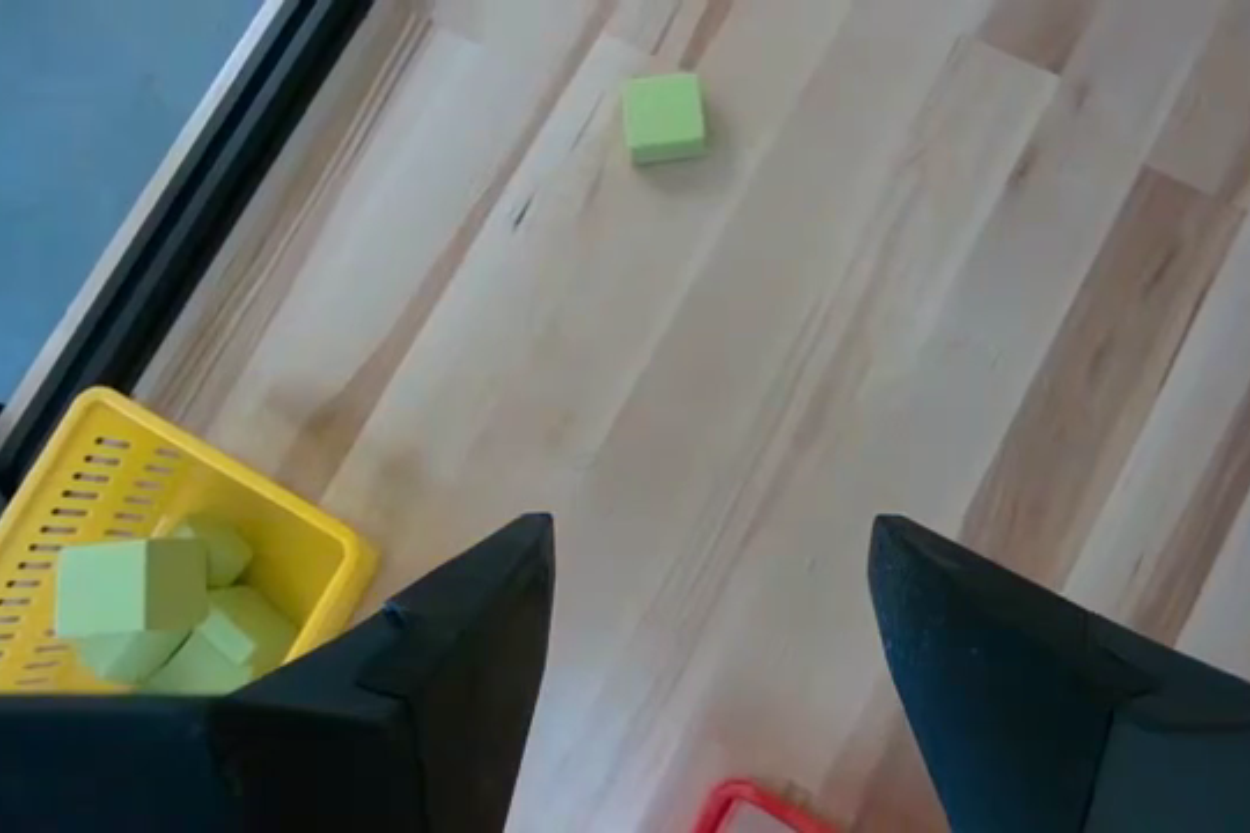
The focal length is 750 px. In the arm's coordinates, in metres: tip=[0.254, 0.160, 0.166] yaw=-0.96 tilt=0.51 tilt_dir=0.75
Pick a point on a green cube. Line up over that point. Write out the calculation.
Green cube: at (663, 116)
Going straight down, the gripper lands at: (720, 547)
Error right in the picture ≈ -0.021 m
Error up in the picture ≈ 0.170 m
Picture right, in the arm's axes = (cos(yaw), sin(yaw)) = (cos(-0.96), sin(-0.96)) = (0.574, -0.819)
Picture up, in the arm's axes = (-sin(yaw), cos(yaw)) = (0.819, 0.574)
Move = error right · picture right + error up · picture up = -0.021 · (0.574, -0.819) + 0.170 · (0.819, 0.574) = (0.127, 0.115) m
New position = tip + move = (0.254, 0.160) + (0.127, 0.115) = (0.381, 0.275) m
Length of the move = √(0.127² + 0.115²) = 0.171 m
Already lined up (within 0.02 m)? 0.171 ≥ 0.02, so no
